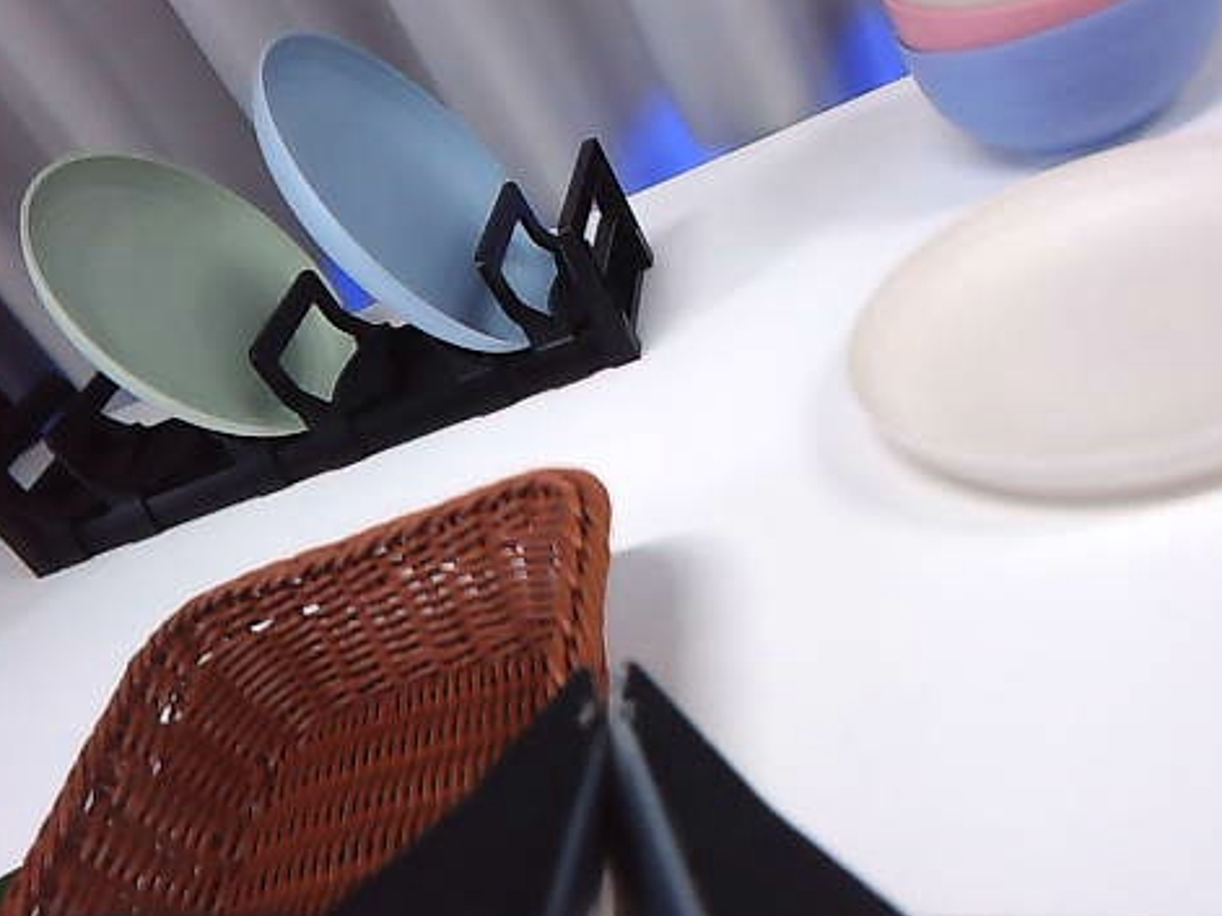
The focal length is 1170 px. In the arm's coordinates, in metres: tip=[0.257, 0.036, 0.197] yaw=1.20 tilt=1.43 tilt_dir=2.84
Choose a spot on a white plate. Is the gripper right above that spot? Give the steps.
White plate: at (1161, 307)
Going straight down, the gripper lands: below the image
Offset right in the image ≈ 0.158 m
Offset up in the image ≈ 0.303 m
Image right, in the arm's axes = (cos(yaw), sin(yaw)) = (cos(1.20), sin(1.20)) = (0.362, 0.932)
Image up, in the arm's axes = (-sin(yaw), cos(yaw)) = (-0.932, 0.362)
Move = offset right · image right + offset up · image up = 0.158 · (0.362, 0.932) + 0.303 · (-0.932, 0.362) = (-0.225, 0.257) m
New position = tip + move = (0.257, 0.036) + (-0.225, 0.257) = (0.032, 0.293) m
Length of the move = √((-0.225)² + 0.257²) = 0.342 m
Lined up (within 0.02 m)? 0.342 ≥ 0.02, so no
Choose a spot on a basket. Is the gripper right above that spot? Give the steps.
Basket: at (343, 712)
Going straight down, the gripper lands: below the image
Offset right in the image ≈ -0.177 m
Offset up in the image ≈ 0.237 m
Image right, in the arm's axes = (cos(yaw), sin(yaw)) = (cos(1.20), sin(1.20)) = (0.362, 0.932)
Image up, in the arm's axes = (-sin(yaw), cos(yaw)) = (-0.932, 0.362)
Move = offset right · image right + offset up · image up = -0.177 · (0.362, 0.932) + 0.237 · (-0.932, 0.362) = (-0.285, -0.079) m
New position = tip + move = (0.257, 0.036) + (-0.285, -0.079) = (-0.028, -0.043) m
Length of the move = √((-0.285)² + (-0.079)²) = 0.296 m
Lined up (within 0.02 m)? 0.296 ≥ 0.02, so no
